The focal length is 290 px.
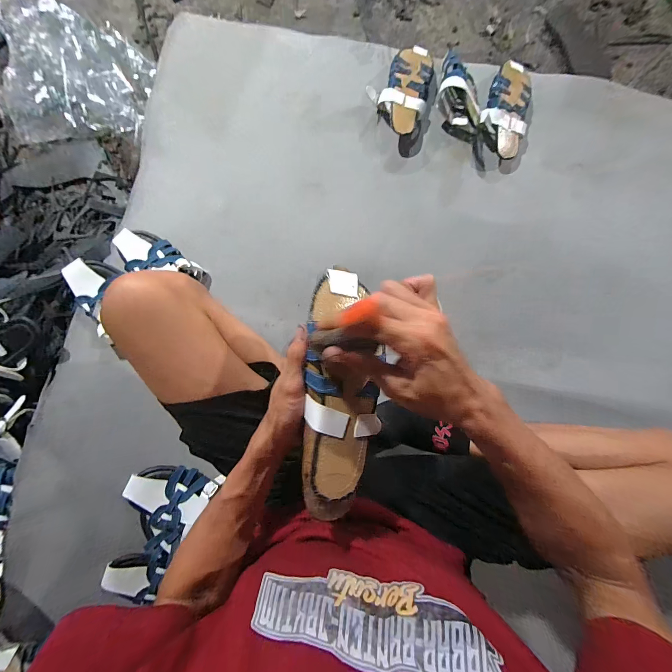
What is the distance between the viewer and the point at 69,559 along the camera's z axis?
0.544 meters

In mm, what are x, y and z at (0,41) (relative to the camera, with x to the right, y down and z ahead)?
(-796, -697, 682)

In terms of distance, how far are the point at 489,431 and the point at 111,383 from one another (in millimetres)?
709

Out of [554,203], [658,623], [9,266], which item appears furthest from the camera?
[554,203]

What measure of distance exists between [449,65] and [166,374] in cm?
83.2

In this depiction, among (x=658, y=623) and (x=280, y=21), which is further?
(x=280, y=21)

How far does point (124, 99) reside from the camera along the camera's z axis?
653 mm

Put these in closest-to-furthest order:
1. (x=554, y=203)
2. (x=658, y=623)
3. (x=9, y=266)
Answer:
1. (x=658, y=623)
2. (x=9, y=266)
3. (x=554, y=203)

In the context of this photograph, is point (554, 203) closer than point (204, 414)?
No

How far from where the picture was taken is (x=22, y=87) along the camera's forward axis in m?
0.668

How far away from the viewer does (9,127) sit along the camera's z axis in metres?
0.691

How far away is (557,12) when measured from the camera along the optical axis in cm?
67.8

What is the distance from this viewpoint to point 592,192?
0.721 metres

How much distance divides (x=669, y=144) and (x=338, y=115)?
76.1 centimetres

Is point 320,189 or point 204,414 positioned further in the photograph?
point 320,189

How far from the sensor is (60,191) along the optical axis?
0.685 meters

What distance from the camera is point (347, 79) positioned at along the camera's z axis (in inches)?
26.94

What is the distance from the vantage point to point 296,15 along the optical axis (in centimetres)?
69.4

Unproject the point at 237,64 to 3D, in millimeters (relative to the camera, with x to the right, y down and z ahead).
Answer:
(-238, -653, 692)

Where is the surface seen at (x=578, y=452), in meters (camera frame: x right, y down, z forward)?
(0.379, 0.182, 0.449)

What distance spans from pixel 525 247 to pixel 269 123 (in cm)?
71.3

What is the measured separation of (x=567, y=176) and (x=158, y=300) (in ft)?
3.123

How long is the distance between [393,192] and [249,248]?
1.317 ft
